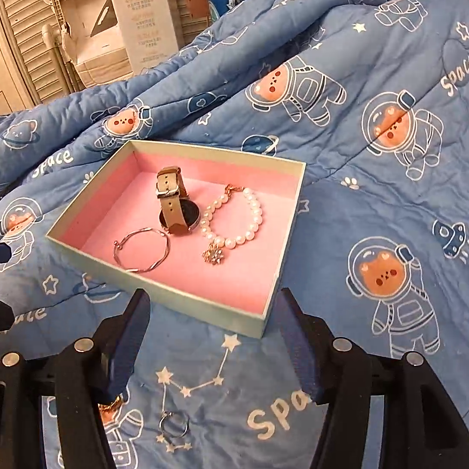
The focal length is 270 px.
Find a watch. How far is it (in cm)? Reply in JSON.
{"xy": [174, 204], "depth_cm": 22.2}
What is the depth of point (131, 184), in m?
0.31
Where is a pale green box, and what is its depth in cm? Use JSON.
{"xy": [169, 297], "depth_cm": 17.7}
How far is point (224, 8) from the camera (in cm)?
39.4
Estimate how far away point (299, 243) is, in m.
0.23
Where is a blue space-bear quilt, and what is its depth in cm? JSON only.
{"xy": [405, 204], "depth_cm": 23.6}
